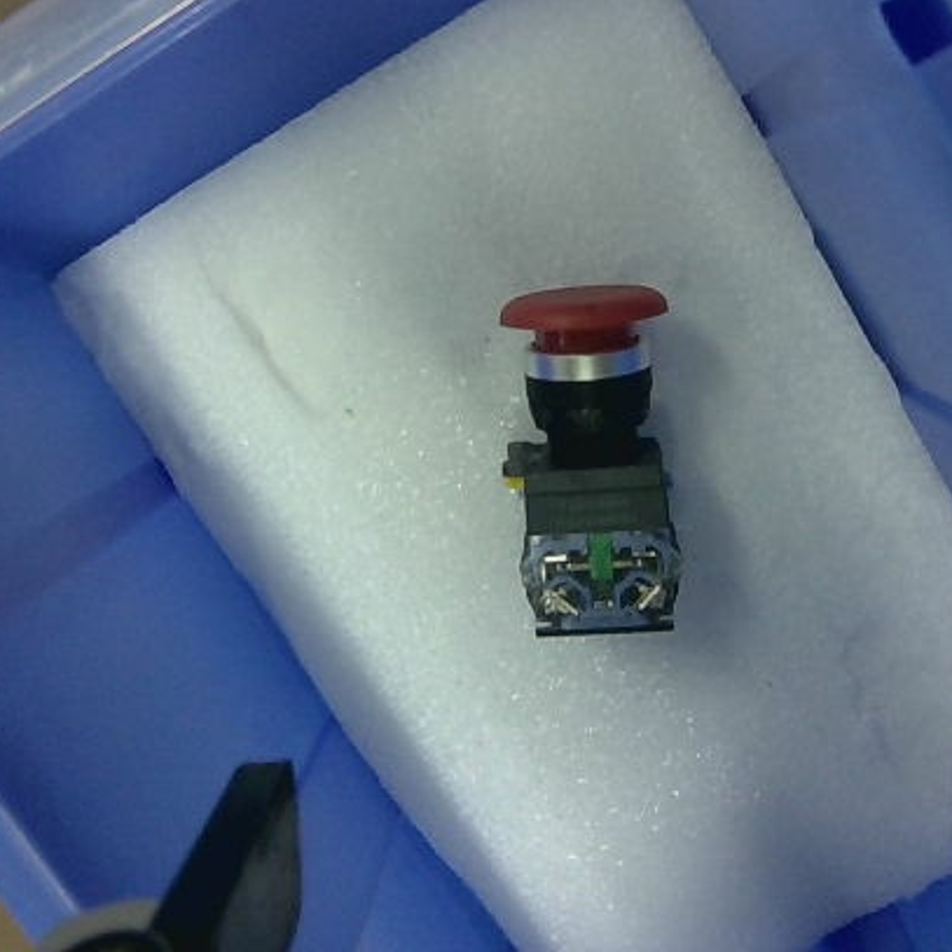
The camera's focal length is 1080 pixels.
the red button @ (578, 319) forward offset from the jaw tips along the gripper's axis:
0.082 meters
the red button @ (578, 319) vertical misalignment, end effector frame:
0.066 meters up
